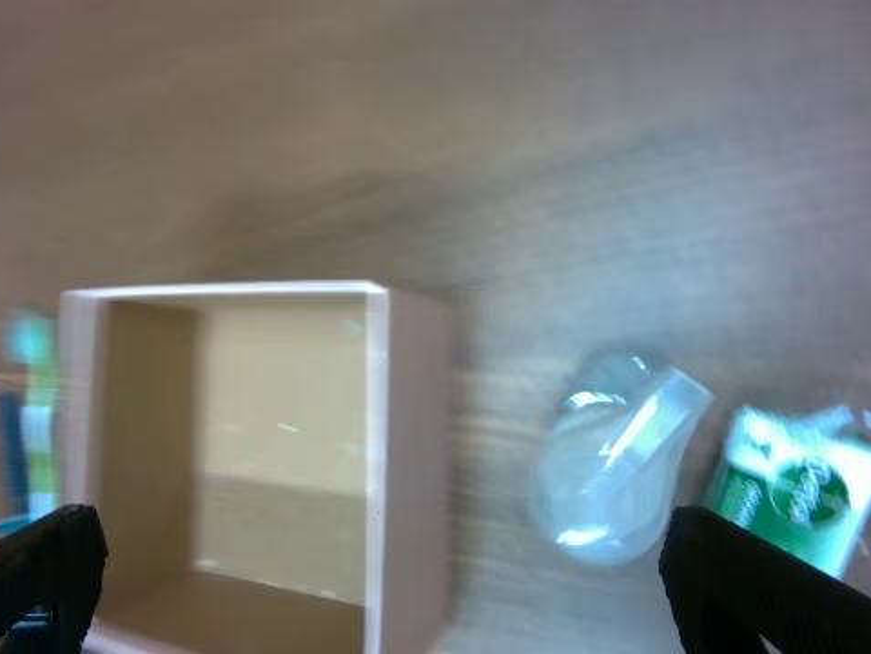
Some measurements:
Is the green soap pack beyond where the jaws end up after a 200 millimetres advance along their pointing direction?
No.
The green soap pack, left or right of the fingertips, and how much?
179 millimetres right.
